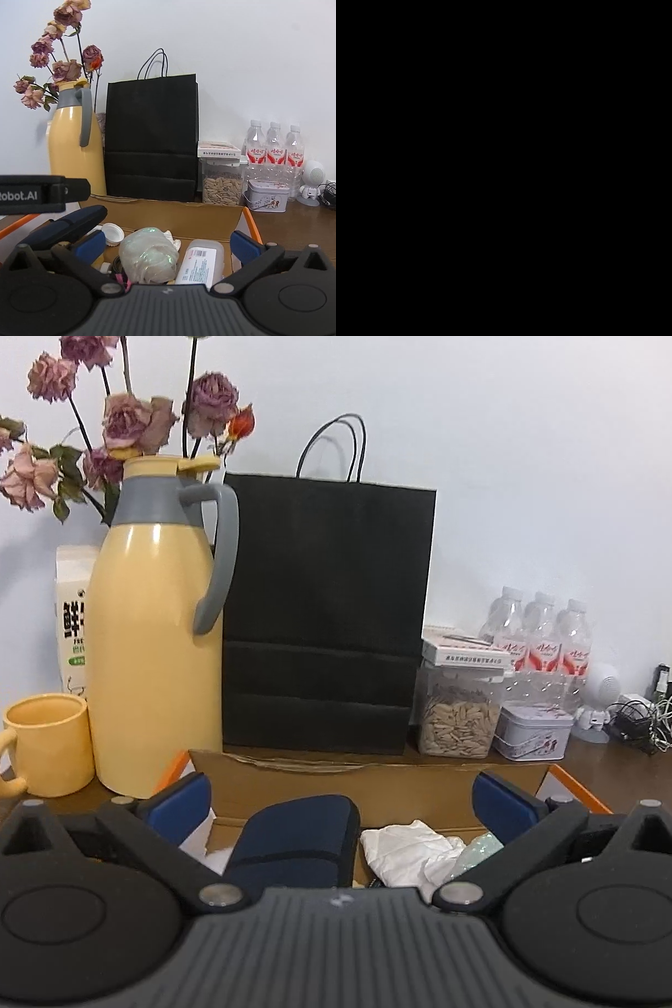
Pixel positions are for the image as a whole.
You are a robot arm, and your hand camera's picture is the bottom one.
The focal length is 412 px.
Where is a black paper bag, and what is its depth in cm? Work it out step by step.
Pixel: (329, 614)
Edge pixels: (311, 752), (331, 480)
Span in the image = √((331 - 311)² + (752 - 480)²) = 273 px
Real span ≈ 32.8 cm
Distance from the camera = focal length · real span / span in the image = 412 · 32.8 / 273 = 49.5 cm
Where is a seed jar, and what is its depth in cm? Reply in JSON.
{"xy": [458, 720], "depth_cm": 50.0}
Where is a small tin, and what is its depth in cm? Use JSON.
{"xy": [537, 738], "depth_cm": 50.9}
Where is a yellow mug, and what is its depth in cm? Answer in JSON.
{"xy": [46, 746], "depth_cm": 30.1}
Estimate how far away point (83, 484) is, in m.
0.39
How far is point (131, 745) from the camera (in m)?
0.33
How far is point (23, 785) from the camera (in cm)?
29.6
